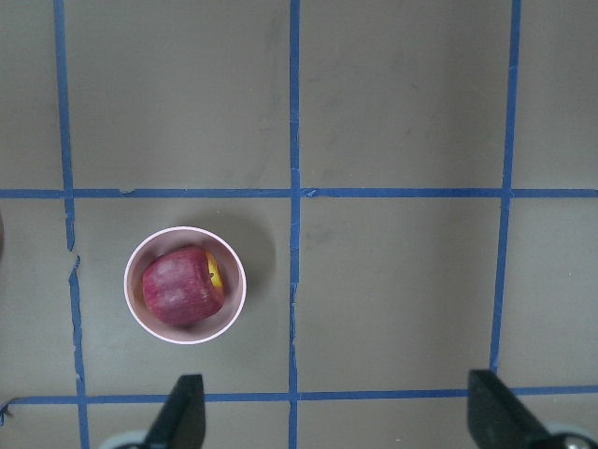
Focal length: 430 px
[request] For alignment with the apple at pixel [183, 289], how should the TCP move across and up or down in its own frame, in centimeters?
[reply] left: 13.0 cm, down: 3.2 cm
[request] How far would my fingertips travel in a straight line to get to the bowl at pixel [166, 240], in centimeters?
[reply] 34.0 cm
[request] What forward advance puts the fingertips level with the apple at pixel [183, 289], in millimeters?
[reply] 263 mm
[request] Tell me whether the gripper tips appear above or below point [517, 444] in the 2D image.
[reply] above
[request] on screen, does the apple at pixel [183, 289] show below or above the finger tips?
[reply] above
